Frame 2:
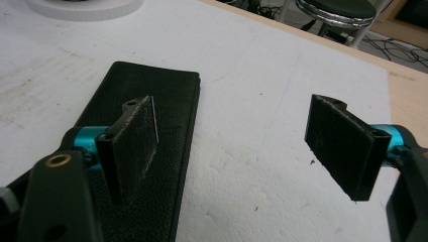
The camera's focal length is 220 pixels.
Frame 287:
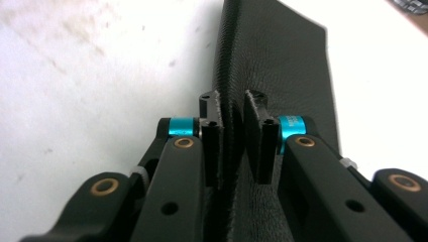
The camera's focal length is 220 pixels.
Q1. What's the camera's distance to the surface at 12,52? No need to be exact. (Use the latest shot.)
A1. The depth is 11 cm.

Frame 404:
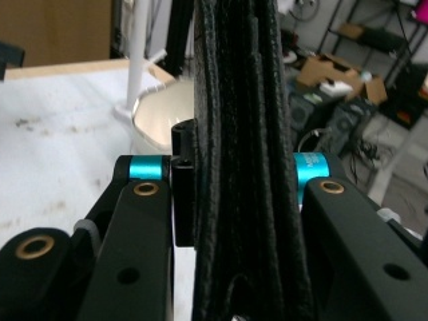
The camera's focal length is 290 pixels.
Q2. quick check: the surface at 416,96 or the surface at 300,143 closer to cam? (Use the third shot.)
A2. The surface at 300,143 is closer.

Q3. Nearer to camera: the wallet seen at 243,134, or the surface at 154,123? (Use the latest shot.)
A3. The wallet seen at 243,134, I think.

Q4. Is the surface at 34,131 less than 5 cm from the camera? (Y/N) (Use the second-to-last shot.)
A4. N

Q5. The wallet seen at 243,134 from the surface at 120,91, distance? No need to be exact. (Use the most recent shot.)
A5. roughly 52 cm

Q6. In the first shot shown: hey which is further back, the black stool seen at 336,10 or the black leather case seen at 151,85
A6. The black stool, it's more distant.

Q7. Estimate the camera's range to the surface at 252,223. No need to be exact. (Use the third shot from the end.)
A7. The camera is 15 cm from the surface at 252,223.

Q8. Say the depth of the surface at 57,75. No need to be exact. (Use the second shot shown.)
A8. Somewhere near 11 cm.

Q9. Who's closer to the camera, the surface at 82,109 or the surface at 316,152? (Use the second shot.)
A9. The closer one is the surface at 316,152.

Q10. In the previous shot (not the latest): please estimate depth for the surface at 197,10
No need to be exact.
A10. I'd say 17 cm.

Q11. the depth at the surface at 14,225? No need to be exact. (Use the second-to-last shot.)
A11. Around 9 cm.

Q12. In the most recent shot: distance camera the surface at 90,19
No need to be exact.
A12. Around 156 cm.

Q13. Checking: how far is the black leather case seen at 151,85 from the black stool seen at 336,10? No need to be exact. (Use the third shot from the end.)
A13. Just about 90 cm.

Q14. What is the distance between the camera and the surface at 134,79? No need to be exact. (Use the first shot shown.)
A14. The depth is 21 cm.

